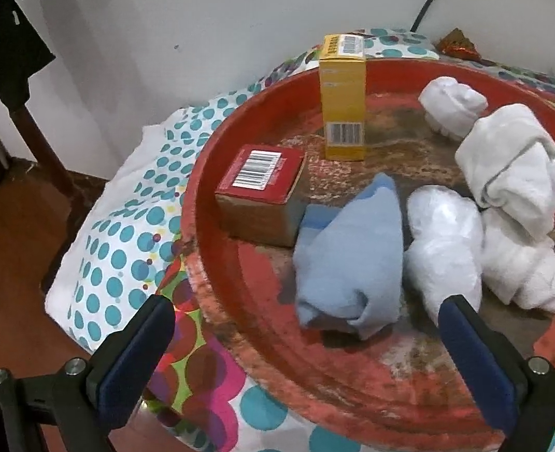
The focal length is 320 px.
> From this vantage point, how far off is pixel column 435, row 86? I need it in meters.
Close to 0.225m.
> Compared with the red tray @ column 429, row 418, is the red box @ column 261, row 185 farther from the camera?
Yes
> Quick one: depth of the upright yellow box @ column 343, row 96? I need it in meters.
About 0.199m.
> How far off is the white plastic wad @ column 444, row 248 from whoever took this picture? I need it in meters.
That's 0.137m.
> Pixel column 524, row 56 and the blue sock @ column 352, row 263: which one is nearer to the camera?
That's the blue sock @ column 352, row 263.
